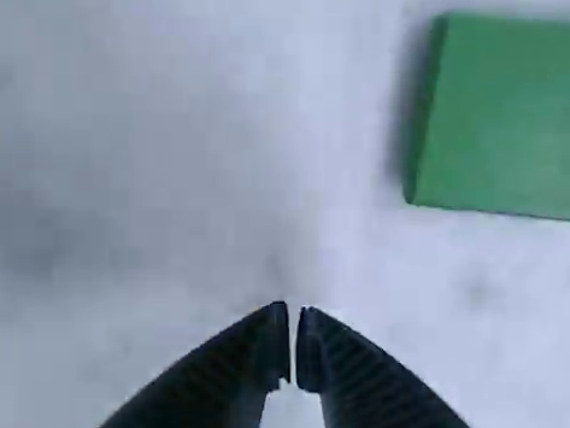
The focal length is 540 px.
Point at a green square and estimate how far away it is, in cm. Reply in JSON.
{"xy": [521, 113], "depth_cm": 9.8}
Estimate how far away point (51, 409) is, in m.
0.14
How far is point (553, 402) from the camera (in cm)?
13.7
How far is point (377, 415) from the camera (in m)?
0.09
